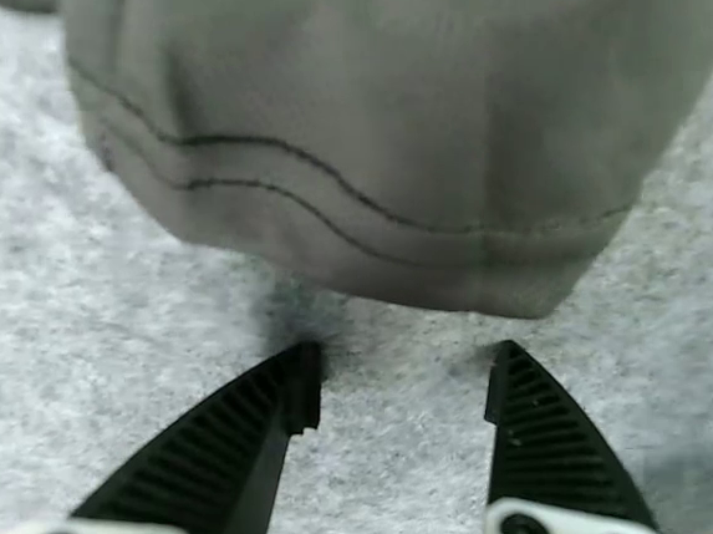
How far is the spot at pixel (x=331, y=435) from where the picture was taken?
131 mm
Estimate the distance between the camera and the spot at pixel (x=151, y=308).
102 mm
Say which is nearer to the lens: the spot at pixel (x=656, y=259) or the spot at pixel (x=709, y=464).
The spot at pixel (x=656, y=259)
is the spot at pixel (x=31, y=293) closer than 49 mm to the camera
No
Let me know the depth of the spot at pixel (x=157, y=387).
115 mm
